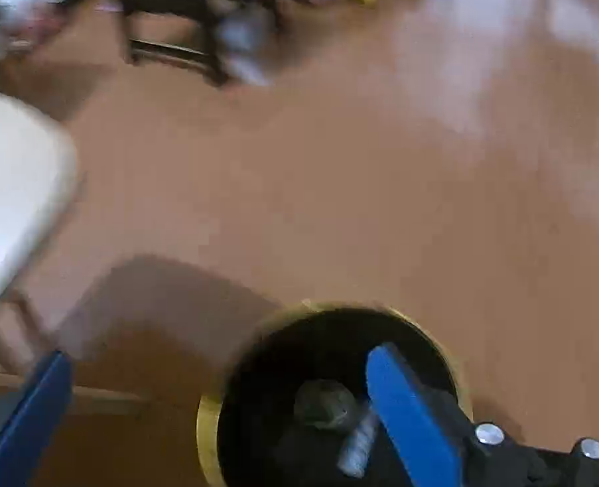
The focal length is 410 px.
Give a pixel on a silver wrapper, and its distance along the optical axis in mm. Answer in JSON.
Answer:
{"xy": [356, 447], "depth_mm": 499}

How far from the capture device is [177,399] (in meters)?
0.591

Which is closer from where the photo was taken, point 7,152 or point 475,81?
point 7,152

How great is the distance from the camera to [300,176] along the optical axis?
0.829 metres

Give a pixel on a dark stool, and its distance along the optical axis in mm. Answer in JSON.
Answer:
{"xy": [194, 9], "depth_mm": 888}

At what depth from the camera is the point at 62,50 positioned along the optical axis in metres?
1.336

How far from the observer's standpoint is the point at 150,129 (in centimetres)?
95.7

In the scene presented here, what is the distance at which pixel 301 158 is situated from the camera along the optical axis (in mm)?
859

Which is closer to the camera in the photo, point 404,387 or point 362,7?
point 404,387

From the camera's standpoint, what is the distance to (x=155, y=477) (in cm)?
52.0

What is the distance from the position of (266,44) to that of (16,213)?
107.9cm

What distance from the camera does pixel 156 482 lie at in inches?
20.32

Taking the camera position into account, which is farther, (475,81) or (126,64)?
(126,64)

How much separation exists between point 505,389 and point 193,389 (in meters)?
0.505

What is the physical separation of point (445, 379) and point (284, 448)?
262 millimetres

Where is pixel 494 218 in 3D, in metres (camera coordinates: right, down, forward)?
(0.394, -0.049, 0.750)

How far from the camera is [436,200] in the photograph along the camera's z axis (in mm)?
779

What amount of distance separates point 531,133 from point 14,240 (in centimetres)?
105.6

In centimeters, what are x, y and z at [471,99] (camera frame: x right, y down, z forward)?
(46.4, -36.7, 95.3)
